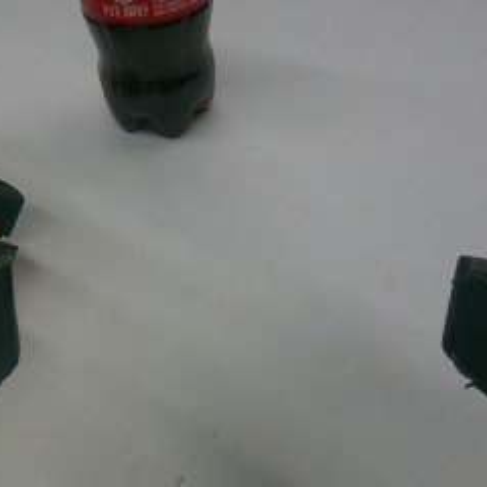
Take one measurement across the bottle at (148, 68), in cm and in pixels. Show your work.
Actual span ≈ 5.8 cm
Endpoints: (98, 68), (214, 68)
Span in pixels = 214 - 98 = 116 px
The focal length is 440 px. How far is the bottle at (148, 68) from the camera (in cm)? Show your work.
Depth = focal length * actual span / span in pixels = 440 * 5.8 / 116 = 22.0 cm
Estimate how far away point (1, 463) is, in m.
0.148
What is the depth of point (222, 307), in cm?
17.6
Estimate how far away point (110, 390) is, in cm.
16.0
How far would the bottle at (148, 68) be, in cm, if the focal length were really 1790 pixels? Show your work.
Depth = focal length * actual span / span in pixels = 1790 * 5.8 / 116 = 89.5 cm
